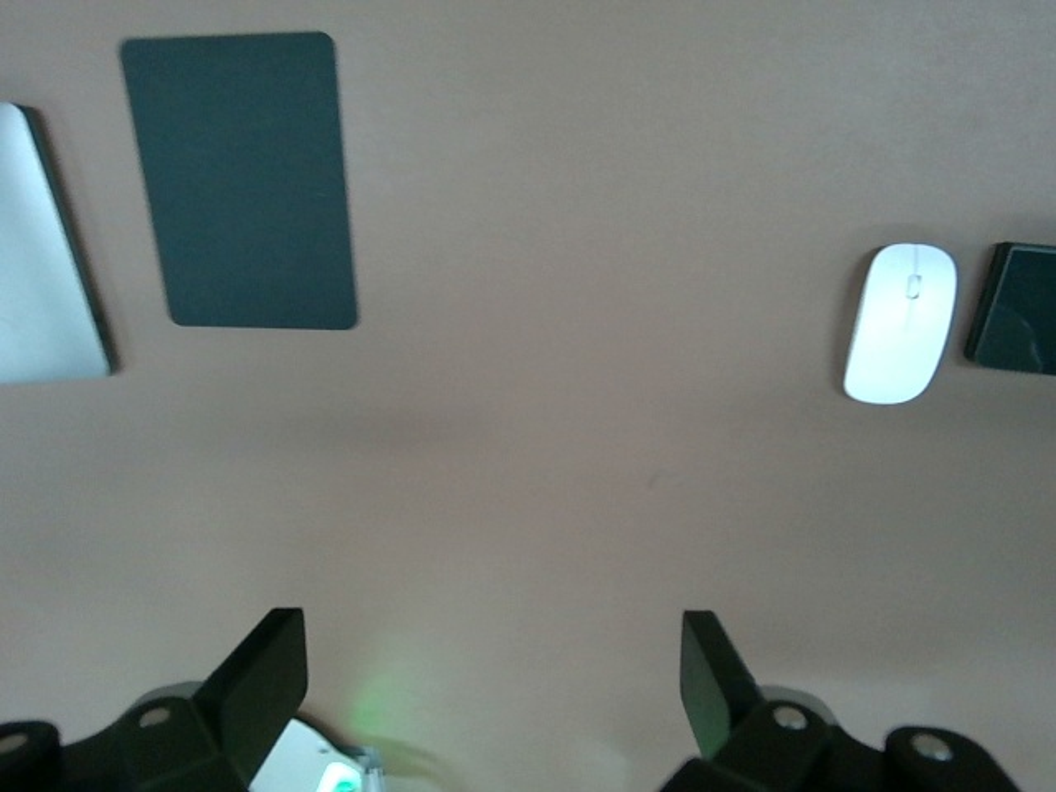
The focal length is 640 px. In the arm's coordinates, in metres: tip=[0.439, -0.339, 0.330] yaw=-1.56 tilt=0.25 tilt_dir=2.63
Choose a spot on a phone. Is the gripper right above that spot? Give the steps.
Phone: pixel (1015, 307)
Where the gripper would land: (574, 351)
Error right in the picture: about 0.296 m
Error up in the picture: about 0.037 m
Picture right, in the arm's axes = (cos(yaw), sin(yaw)) = (cos(-1.56), sin(-1.56)) = (0.011, -1.000)
Picture up, in the arm's axes = (-sin(yaw), cos(yaw)) = (1.000, 0.011)
Move = error right * picture right + error up * picture up = 0.296 * (0.011, -1.000) + 0.037 * (1.000, 0.011) = (0.040, -0.296) m
Goal = tip + move = (0.439, -0.339) + (0.040, -0.296) = (0.479, -0.635) m
Distance to move = sqrt(0.040^2 + (-0.296)^2) = 0.299 m
Lined up (within 0.02 m)? 0.299 >= 0.02, so no
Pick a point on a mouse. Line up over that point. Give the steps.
Mouse: pixel (903, 322)
Where the gripper would land: (574, 351)
Error right in the picture: about 0.221 m
Error up in the picture: about 0.029 m
Picture right, in the arm's axes = (cos(yaw), sin(yaw)) = (cos(-1.56), sin(-1.56)) = (0.011, -1.000)
Picture up, in the arm's axes = (-sin(yaw), cos(yaw)) = (1.000, 0.011)
Move = error right * picture right + error up * picture up = 0.221 * (0.011, -1.000) + 0.029 * (1.000, 0.011) = (0.031, -0.221) m
Goal = tip + move = (0.439, -0.339) + (0.031, -0.221) = (0.470, -0.560) m
Distance to move = sqrt(0.031^2 + (-0.221)^2) = 0.223 m
Lined up already (within 0.02 m)? 0.223 >= 0.02, so no
